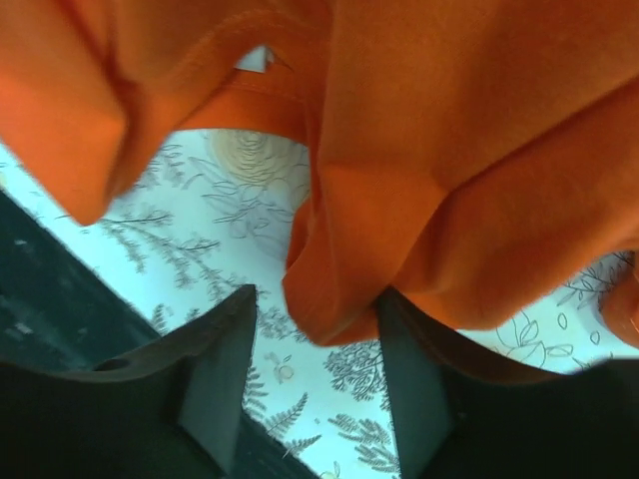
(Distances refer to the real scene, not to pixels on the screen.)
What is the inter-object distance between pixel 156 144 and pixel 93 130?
0.100 feet

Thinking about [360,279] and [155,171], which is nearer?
[360,279]

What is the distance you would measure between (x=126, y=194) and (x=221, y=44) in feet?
0.31

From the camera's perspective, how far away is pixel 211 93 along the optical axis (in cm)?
14.7

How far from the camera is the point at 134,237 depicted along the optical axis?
19.2cm

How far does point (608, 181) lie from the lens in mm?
67

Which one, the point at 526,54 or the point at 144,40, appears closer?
the point at 526,54

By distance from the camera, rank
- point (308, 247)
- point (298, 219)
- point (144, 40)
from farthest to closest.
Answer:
1. point (298, 219)
2. point (308, 247)
3. point (144, 40)

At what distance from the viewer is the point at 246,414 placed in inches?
8.55

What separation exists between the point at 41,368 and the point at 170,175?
157mm

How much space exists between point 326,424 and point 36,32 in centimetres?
20.1

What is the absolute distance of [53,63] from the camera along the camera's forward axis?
0.358 feet

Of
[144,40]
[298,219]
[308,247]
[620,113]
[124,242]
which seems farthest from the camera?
[124,242]

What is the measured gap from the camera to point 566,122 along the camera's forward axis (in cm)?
6.9

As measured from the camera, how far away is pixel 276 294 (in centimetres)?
18.8

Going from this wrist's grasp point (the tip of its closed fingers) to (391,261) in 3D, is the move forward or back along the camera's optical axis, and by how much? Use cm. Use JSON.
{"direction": "back", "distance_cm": 3.2}

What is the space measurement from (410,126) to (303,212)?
8.6 centimetres

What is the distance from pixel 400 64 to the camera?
68 mm

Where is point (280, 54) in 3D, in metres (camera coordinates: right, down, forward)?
(-0.014, -0.067, 0.138)

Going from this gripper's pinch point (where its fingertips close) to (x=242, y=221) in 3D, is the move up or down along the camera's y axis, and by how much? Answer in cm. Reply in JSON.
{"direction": "up", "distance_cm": 2.9}

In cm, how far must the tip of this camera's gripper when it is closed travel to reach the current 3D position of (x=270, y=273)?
4.2

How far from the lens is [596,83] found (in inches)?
2.31

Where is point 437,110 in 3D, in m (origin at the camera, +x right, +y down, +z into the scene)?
(0.024, -0.027, 0.080)

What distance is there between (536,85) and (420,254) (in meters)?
0.07

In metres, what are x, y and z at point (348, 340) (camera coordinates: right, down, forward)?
(0.012, 0.038, 0.156)

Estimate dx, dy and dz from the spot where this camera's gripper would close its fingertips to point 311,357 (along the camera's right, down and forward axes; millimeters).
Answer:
(-3, 38, 47)

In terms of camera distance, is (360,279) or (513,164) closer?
(513,164)
